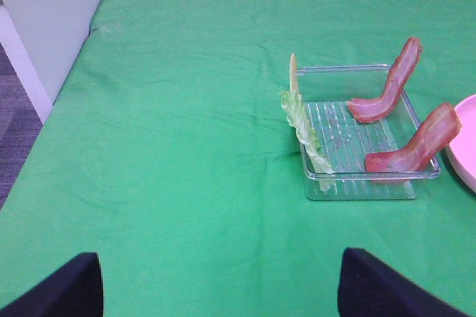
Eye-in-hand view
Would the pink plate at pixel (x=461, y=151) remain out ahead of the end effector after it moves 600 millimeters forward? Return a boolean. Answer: false
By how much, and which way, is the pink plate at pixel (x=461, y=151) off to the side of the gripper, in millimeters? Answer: right 283 millimeters
